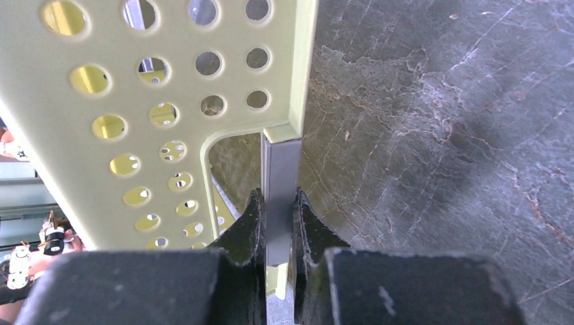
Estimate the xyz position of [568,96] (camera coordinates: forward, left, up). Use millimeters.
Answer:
(99, -96, 23)

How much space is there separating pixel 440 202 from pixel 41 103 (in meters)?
0.15

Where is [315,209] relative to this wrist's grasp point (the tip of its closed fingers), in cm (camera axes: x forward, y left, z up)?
(4.0, -2.1, -1.3)

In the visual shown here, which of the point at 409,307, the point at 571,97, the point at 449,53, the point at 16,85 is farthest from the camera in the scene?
the point at 449,53

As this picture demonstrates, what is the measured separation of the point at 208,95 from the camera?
9.7 centimetres

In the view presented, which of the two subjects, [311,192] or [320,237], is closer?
[320,237]

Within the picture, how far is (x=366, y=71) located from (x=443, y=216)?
0.08 metres

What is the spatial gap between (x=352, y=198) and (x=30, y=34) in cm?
14.8

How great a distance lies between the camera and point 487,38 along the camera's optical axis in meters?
0.12

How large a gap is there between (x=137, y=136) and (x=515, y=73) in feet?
0.45

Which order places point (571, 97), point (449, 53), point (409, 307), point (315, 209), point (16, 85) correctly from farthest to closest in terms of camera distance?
point (315, 209), point (449, 53), point (571, 97), point (16, 85), point (409, 307)

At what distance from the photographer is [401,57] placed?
0.471 ft

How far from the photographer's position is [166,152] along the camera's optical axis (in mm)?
106

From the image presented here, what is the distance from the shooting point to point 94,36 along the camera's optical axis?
0.244 feet

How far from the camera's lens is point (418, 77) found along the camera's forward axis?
0.14m

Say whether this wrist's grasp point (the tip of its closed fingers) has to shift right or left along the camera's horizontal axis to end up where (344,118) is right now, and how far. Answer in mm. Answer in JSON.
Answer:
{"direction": "right", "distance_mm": 36}

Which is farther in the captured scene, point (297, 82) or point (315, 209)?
point (315, 209)

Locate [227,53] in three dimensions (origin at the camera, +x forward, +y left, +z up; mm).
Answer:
(94, 19, 35)

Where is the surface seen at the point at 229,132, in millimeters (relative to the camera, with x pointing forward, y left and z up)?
(108, 21, 11)

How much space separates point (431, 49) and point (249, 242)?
0.12 meters

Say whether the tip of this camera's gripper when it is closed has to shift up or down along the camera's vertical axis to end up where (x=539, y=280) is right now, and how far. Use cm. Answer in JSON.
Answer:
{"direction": "down", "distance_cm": 2.6}

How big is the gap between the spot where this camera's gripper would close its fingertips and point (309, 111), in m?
0.07

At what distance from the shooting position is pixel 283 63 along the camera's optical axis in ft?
0.34

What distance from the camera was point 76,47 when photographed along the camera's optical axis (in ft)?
0.24

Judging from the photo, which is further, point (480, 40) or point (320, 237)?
point (480, 40)

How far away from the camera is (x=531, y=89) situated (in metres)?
0.11

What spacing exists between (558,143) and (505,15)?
0.05 m
